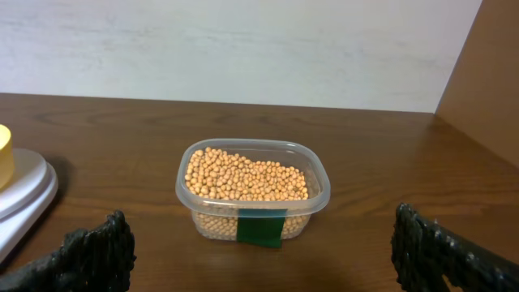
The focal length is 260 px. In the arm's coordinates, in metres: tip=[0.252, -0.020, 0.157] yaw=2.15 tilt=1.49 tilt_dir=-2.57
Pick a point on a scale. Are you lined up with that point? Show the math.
Scale: pixel (27, 191)
Going straight down, the gripper lands: below the picture
Gap right in the picture ≈ -0.235 m
Gap up in the picture ≈ 0.149 m
Picture right, in the arm's axes = (cos(yaw), sin(yaw)) = (cos(2.15), sin(2.15)) = (-0.547, 0.837)
Picture up, in the arm's axes = (-sin(yaw), cos(yaw)) = (-0.837, -0.547)
Move = gap right · picture right + gap up · picture up = -0.235 · (-0.547, 0.837) + 0.149 · (-0.837, -0.547) = (0.004, -0.278) m
New position = tip + move = (0.252, -0.020) + (0.004, -0.278) = (0.256, -0.298) m
Distance to move = √(0.004² + (-0.278)²) = 0.278 m
Lined up (within 0.02 m)? 0.278 ≥ 0.02, so no
